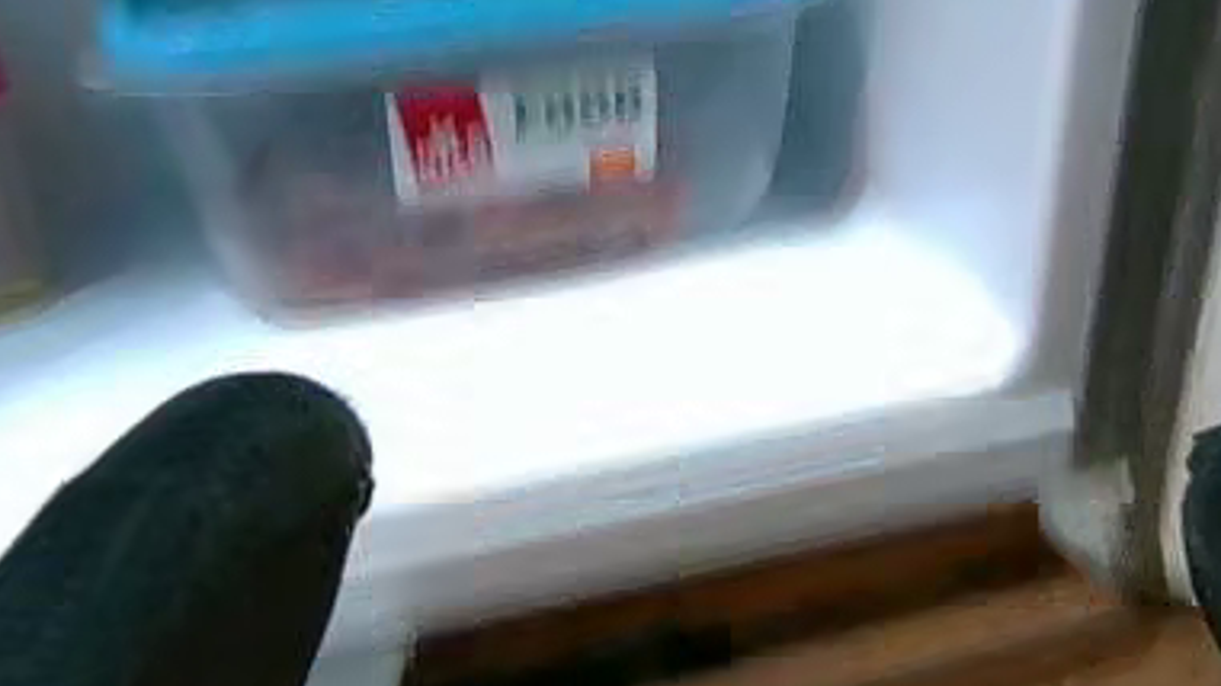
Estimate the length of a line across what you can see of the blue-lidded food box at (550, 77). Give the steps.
Physical size ~ 14.6 cm
Endpoints: (171, 126), (788, 48)
Size in pixels = sqrt((788 - 171)**2 + (126 - 48)**2) = 622 px
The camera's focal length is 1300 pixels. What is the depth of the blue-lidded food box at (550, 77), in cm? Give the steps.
Distance from the camera = focal length * physical size / size in pixels = 1300 * 14.6 / 622 = 30.5 cm
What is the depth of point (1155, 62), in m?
0.25
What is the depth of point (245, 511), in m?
0.08
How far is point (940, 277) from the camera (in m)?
0.32
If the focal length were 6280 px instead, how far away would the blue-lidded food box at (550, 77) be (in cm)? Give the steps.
Distance from the camera = focal length * physical size / size in pixels = 6280 * 14.6 / 622 = 147.4 cm
